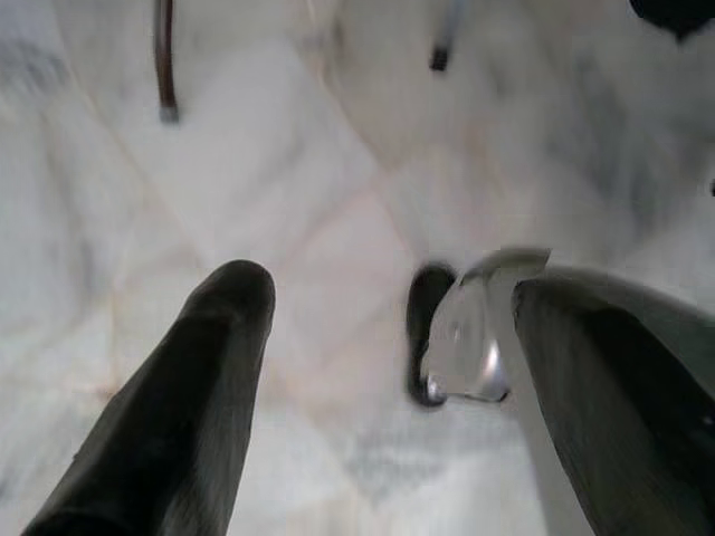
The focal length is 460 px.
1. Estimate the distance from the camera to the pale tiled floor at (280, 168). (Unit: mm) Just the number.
631
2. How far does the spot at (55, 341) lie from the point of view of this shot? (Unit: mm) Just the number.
645
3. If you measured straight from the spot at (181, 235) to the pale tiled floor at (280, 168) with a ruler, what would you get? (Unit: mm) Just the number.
169
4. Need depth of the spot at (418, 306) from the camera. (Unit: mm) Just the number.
612
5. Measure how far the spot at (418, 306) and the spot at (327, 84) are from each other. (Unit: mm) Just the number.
331
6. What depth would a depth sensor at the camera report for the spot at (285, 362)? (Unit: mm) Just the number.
629
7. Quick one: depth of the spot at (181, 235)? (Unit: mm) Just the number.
636
